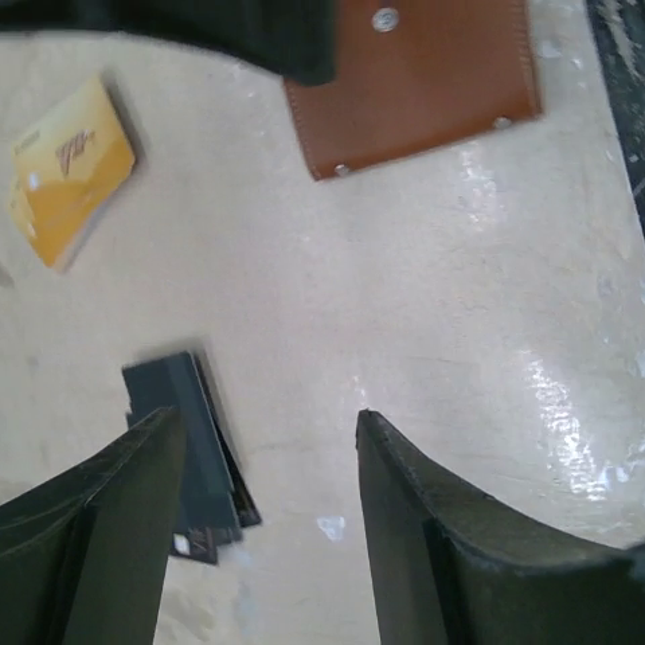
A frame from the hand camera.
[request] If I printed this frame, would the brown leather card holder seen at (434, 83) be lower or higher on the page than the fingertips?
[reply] higher
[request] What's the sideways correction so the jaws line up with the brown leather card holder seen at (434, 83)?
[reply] right 6.5 centimetres
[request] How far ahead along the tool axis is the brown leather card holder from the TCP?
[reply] 15.4 centimetres
